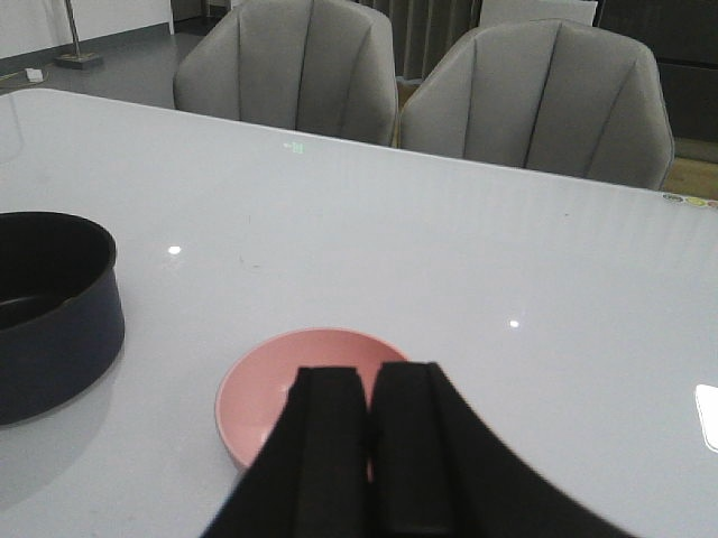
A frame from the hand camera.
Range to the surface at (304, 148)? Reply in plain English.
87.2 cm from the camera.
nearer the camera? the surface at (453, 411) or the surface at (42, 521)
Reply in plain English.
The surface at (453, 411), I think.
So which is further, the surface at (519, 22) or the surface at (344, 146)? Reply in plain English.
The surface at (519, 22) is more distant.
From where this photo was taken, how far away is the surface at (493, 395)? Reply in plain English.
Close to 43.9 cm.
From where this photo was taken, how far away is the surface at (412, 438)? Reply in plain English.
It's about 8.6 cm away.
I want to know how far the surface at (304, 148) is from the surface at (493, 395). Reply in plain English.
Around 55.0 cm, point to point.
I want to know how far the surface at (453, 411) is from the surface at (412, 438). Reply in plain English.
Close to 1.0 cm.
In the actual world, the surface at (42, 521) is how far from the surface at (344, 146)? Reply in plain English.
Best guess: 66.8 cm.
